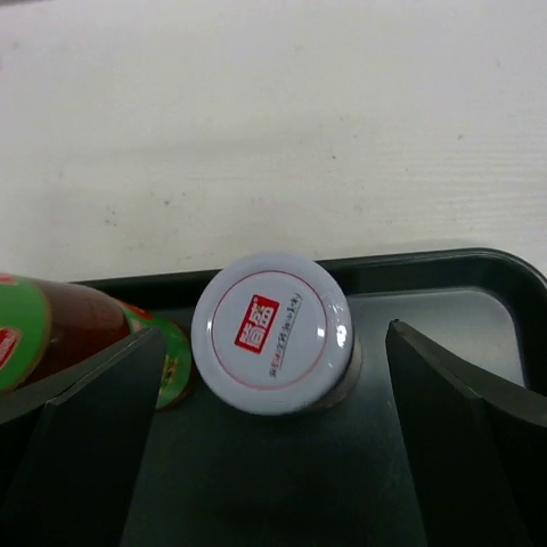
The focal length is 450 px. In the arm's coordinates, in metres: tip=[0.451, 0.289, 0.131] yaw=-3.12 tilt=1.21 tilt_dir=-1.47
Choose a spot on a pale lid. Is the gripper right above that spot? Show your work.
Pale lid: at (270, 327)
Where the gripper would land: (283, 343)
Error right in the image ≈ -0.005 m
Error up in the image ≈ 0.006 m
Image right, in the arm's axes = (cos(yaw), sin(yaw)) = (cos(-3.12), sin(-3.12)) = (-1.000, -0.022)
Image up, in the arm's axes = (-sin(yaw), cos(yaw)) = (0.022, -1.000)
Move = error right * image right + error up * image up = -0.005 * (-1.000, -0.022) + 0.006 * (0.022, -1.000) = (0.005, -0.006) m
Goal = tip + move = (0.451, 0.289) + (0.005, -0.006) = (0.456, 0.283) m
Distance to move = sqrt(0.005^2 + (-0.006)^2) = 0.008 m
Lined up (within 0.02 m)? 0.008 < 0.02, so yes
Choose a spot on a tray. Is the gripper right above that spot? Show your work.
Tray: at (230, 478)
Where the gripper would land: (283, 343)
Error right in the image ≈ -0.051 m
Error up in the image ≈ -0.054 m
Image right, in the arm's axes = (cos(yaw), sin(yaw)) = (cos(-3.12), sin(-3.12)) = (-1.000, -0.022)
Image up, in the arm's axes = (-sin(yaw), cos(yaw)) = (0.022, -1.000)
Move = error right * image right + error up * image up = -0.051 * (-1.000, -0.022) + (-0.054) * (0.022, -1.000) = (0.050, 0.055) m
Goal = tip + move = (0.451, 0.289) + (0.050, 0.055) = (0.501, 0.344) m
Distance to move = sqrt(0.050^2 + 0.055^2) = 0.074 m
Lined up (within 0.02 m)? 0.074 >= 0.02, so no
